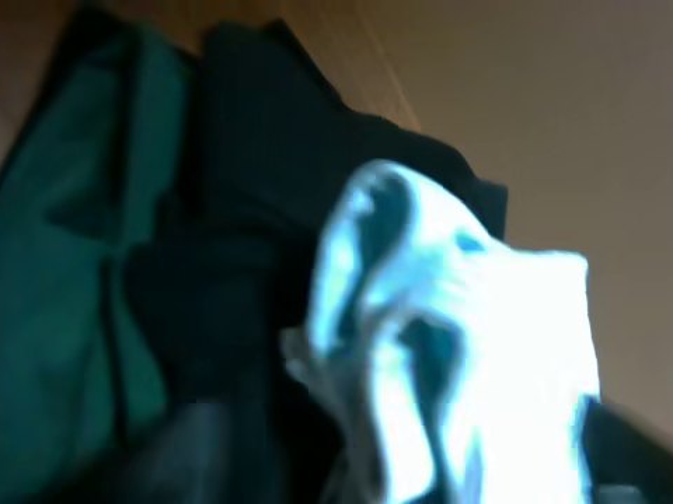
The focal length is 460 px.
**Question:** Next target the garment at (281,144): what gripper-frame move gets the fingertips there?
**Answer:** Left 3.9 cm, up 3.8 cm and forward 8.1 cm.

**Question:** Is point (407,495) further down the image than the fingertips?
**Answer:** Yes.

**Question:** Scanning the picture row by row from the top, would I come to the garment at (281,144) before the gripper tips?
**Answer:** Yes.

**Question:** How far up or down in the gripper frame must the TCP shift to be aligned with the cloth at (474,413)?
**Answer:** Up 0.9 cm.

